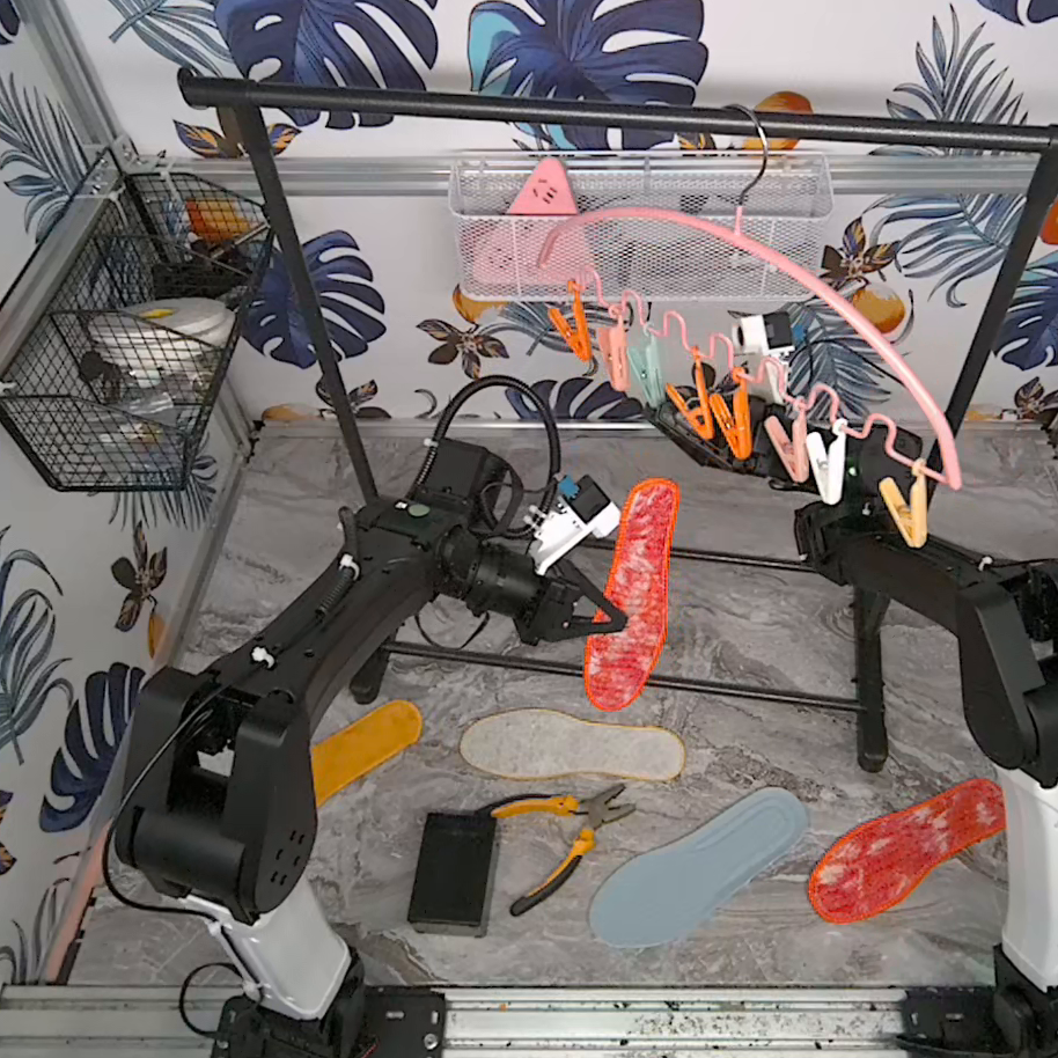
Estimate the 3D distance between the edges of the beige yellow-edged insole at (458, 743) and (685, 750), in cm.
24.5
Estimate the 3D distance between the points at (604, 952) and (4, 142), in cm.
93.2
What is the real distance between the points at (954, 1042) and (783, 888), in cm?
18.7
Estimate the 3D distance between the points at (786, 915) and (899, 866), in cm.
12.4
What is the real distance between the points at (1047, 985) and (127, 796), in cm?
64.7
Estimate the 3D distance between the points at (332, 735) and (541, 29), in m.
0.762
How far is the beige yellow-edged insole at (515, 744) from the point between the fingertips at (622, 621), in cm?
22.0
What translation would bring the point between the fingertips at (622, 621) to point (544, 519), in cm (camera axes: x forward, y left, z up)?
-5.9, 6.8, 9.5
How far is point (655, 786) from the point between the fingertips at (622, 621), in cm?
21.7
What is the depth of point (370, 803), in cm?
90.1
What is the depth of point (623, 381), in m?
0.780
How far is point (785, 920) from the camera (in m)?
0.827
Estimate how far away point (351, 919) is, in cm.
82.8
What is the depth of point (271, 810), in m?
0.467
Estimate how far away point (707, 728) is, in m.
0.952
